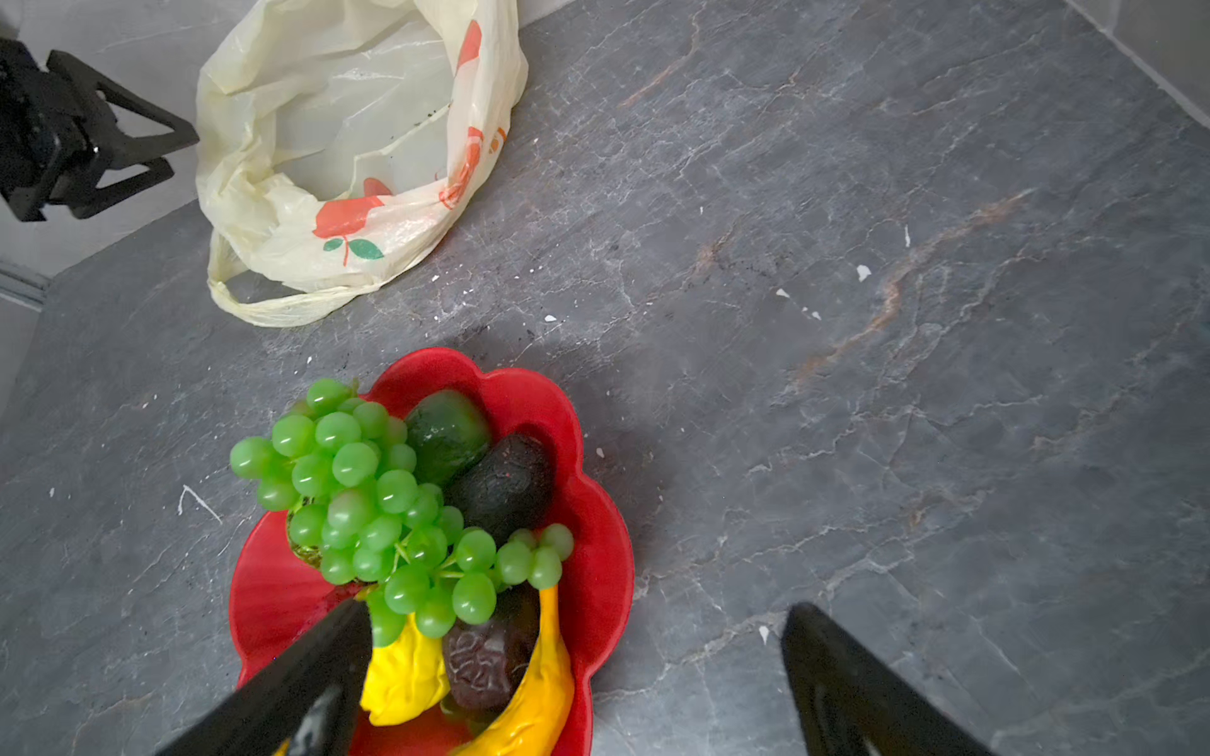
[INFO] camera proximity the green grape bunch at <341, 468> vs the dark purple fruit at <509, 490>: green grape bunch
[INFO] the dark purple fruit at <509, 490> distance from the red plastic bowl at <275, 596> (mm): 183
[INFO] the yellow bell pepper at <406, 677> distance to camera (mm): 217
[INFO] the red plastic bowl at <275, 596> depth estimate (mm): 280
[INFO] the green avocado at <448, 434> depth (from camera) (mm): 250
